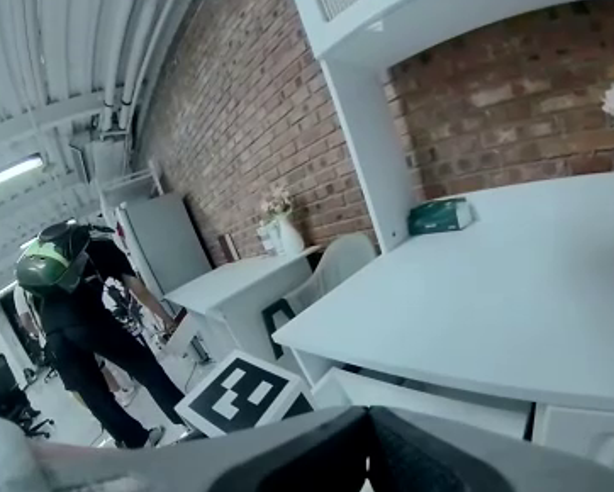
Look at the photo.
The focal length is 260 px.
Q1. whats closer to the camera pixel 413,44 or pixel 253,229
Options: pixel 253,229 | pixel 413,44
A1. pixel 413,44

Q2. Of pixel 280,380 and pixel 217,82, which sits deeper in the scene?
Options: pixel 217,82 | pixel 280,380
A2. pixel 217,82

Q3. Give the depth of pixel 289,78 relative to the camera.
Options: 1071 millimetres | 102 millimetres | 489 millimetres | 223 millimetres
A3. 1071 millimetres

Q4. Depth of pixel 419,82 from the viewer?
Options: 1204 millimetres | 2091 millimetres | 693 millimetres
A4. 693 millimetres

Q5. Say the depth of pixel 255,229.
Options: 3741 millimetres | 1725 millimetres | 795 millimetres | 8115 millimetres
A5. 1725 millimetres

